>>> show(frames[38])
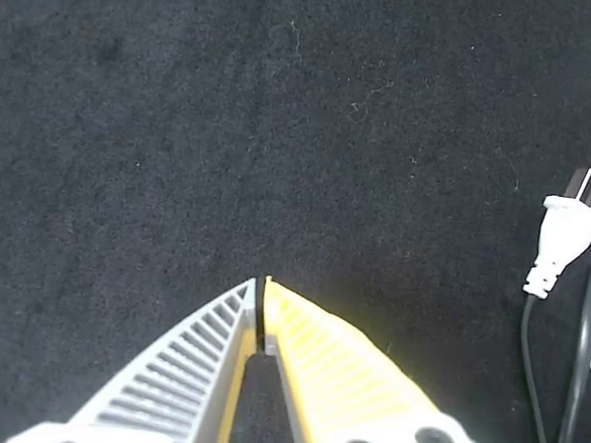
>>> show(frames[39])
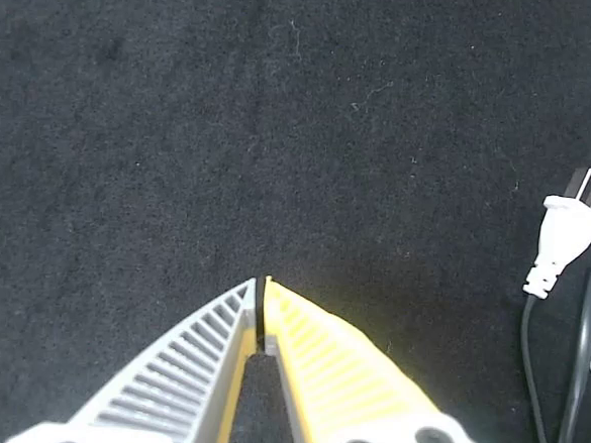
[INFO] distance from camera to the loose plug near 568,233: 17.7 centimetres
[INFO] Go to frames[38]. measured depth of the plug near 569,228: 17.7 centimetres
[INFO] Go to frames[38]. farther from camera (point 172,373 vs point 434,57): point 434,57
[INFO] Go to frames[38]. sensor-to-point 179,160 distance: 18.1 centimetres
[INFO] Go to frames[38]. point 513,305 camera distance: 18.0 centimetres
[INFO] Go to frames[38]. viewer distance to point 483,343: 17.7 centimetres
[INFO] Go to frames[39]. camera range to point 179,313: 17.1 centimetres
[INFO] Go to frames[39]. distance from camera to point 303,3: 19.6 centimetres
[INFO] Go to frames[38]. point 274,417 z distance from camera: 16.7 centimetres
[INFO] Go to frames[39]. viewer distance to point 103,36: 18.7 centimetres
